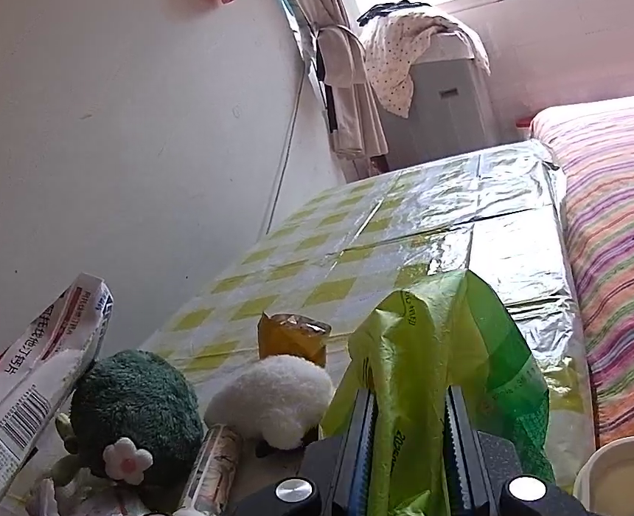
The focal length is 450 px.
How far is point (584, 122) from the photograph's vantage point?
934mm

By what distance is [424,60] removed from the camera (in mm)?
1934

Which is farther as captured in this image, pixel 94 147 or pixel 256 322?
pixel 94 147

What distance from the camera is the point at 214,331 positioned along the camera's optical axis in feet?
1.84

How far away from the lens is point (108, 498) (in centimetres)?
24.1

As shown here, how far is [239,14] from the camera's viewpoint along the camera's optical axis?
1332 mm

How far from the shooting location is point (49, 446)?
0.43m

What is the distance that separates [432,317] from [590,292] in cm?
32.2

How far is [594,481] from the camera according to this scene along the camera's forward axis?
0.531 ft

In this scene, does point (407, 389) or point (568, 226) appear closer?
point (407, 389)

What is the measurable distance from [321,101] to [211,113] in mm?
697

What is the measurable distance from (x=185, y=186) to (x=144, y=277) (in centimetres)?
25.8

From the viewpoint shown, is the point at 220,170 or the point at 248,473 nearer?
the point at 248,473

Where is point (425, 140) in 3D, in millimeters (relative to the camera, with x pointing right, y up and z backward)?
(498, 565, -2076)

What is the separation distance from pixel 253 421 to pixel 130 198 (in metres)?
0.74

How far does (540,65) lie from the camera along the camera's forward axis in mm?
2218

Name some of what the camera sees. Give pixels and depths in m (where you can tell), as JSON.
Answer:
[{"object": "green plastic bag", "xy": [441, 371], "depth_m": 0.109}, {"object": "medicine box", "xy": [35, 386]}]

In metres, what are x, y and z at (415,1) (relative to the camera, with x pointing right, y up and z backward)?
(0.447, 1.346, -2.065)
